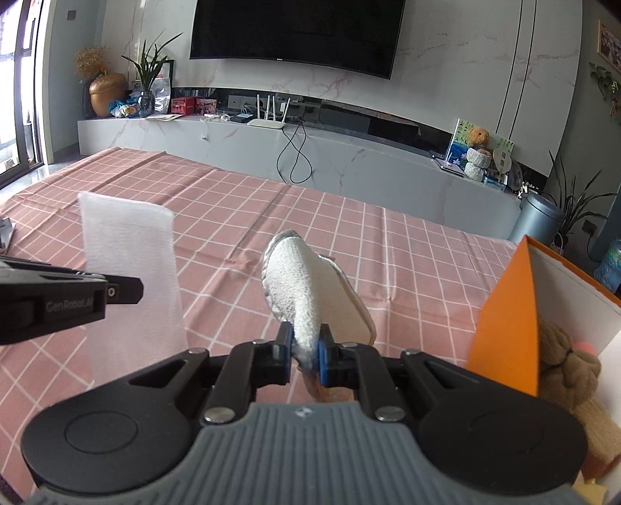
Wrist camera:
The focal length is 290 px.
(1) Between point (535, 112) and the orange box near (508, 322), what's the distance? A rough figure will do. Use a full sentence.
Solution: The Euclidean distance from point (535, 112) to the orange box near (508, 322) measures 179cm.
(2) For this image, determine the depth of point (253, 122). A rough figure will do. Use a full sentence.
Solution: The camera is separated from point (253, 122) by 145cm.
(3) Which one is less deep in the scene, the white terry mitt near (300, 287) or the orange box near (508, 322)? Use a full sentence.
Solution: In this photo, of the white terry mitt near (300, 287) and the orange box near (508, 322), the one closer to the camera is the white terry mitt.
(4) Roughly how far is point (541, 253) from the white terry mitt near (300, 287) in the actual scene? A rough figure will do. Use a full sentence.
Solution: Point (541, 253) and the white terry mitt near (300, 287) sit about 28cm from each other.
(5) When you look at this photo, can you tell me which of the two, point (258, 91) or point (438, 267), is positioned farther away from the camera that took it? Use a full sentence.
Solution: Of point (258, 91) and point (438, 267), the camera is farther from point (258, 91).
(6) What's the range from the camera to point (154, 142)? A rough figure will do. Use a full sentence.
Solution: The distance from the camera to point (154, 142) is 155cm.
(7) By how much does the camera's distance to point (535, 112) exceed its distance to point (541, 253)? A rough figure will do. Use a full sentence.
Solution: The range offset of point (535, 112) beyond point (541, 253) is 89cm.
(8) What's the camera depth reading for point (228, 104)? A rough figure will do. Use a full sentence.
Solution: Measured from the camera, point (228, 104) is 158cm away.
